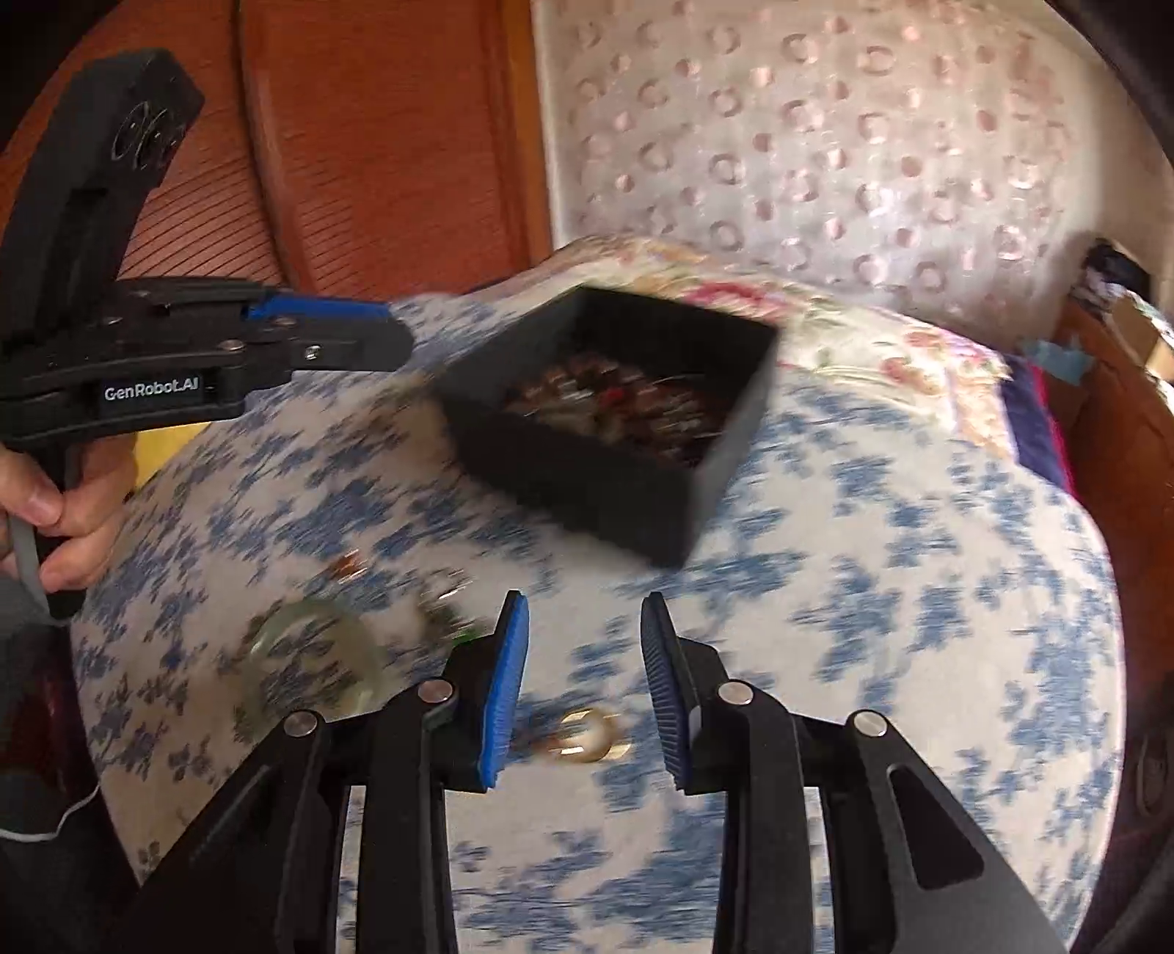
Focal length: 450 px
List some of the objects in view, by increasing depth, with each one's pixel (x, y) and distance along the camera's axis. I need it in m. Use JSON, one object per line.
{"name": "gold ring", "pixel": [589, 734], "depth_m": 0.136}
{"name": "black box", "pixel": [654, 508], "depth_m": 0.158}
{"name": "pale green bangle", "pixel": [354, 645], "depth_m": 0.163}
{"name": "floral blanket", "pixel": [949, 380], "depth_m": 0.762}

